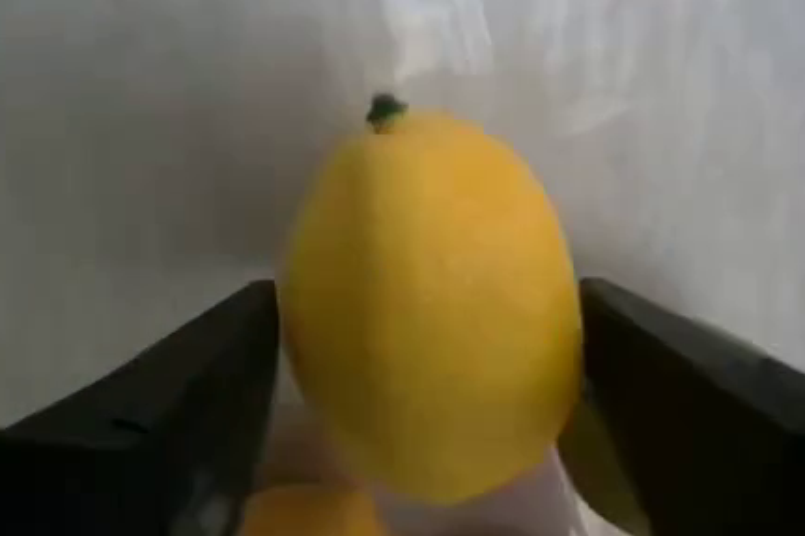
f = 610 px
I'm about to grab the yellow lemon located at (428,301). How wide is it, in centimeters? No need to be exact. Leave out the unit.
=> 5
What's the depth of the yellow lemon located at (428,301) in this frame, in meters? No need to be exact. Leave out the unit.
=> 0.09
